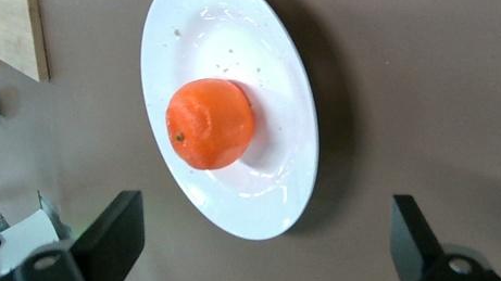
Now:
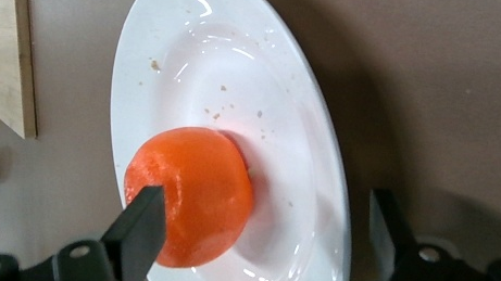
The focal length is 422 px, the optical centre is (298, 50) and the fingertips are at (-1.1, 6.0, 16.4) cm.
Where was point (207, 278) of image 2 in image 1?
[220, 179]
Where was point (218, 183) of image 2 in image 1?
[233, 116]
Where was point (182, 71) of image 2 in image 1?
[198, 38]
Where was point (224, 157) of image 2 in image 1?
[236, 99]
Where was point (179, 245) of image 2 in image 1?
[210, 155]
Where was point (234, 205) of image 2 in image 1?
[243, 130]
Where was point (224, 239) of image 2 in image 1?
[236, 151]
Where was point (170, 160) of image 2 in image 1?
[201, 101]
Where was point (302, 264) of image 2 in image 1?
[288, 165]
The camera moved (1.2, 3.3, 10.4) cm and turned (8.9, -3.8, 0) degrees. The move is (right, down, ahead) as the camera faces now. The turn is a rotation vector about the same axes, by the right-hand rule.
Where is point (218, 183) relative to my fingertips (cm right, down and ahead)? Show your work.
Match in image 1: (233, 116)
Lens distortion: small
Without the rotation = (233, 116) rotated by (-8.9, 3.8, 0) degrees = (260, 185)
Disparity in x = 260 − 218 = 42 px
Pixels from centre = 260 − 298 = -38 px
Depth = (focal length × move right − pixels from centre × move ahead) ÷ disparity = (422 × 1.2 − (-38) × 10.4) ÷ 42 = (506.4 − (-395.2)) ÷ 42 = 901.6 ÷ 42 = 21.5 cm
Right of the camera = (x − centre x) × depth ÷ focal length = (218 − 298) × 21.5 ÷ 422 = -4.1 cm
Down from the camera = (y − centre y) × depth ÷ focal length = (183 − 50) × 21.5 ÷ 422 = 6.8 cm
From the fingertips = (right, down, depth) − fingertips = (-4.1, 6.8, 21.5) − (-1.1, 6.0, 16.4) = (-3.0, 0.8, 5.1) cm
Between the fingers? no
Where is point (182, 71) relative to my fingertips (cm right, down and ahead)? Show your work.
Match in image 1: (198, 38)
Lens distortion: small
Without the rotation = (198, 38) rotated by (-8.9, 3.8, 0) degrees = (227, 104)
Disparity in x = 227 − 182 = 45 px
Pixels from centre = 227 − 298 = -71 px
Depth = (focal length × move right − pixels from centre × move ahead) ÷ disparity = (422 × 1.2 − (-71) × 10.4) ÷ 45 = (506.4 − (-738.4)) ÷ 45 = 1244.8 ÷ 45 = 27.7 cm
Right of the camera = (x − centre x) × depth ÷ focal length = (182 − 298) × 27.7 ÷ 422 = -7.6 cm
Down from the camera = (y − centre y) × depth ÷ focal length = (71 − 50) × 27.7 ÷ 422 = 1.4 cm
From the fingertips = (right, down, depth) − fingertips = (-7.6, 1.4, 27.7) − (-1.1, 6.0, 16.4) = (-6.5, -4.6, 11.3) cm
Between the fingers? no
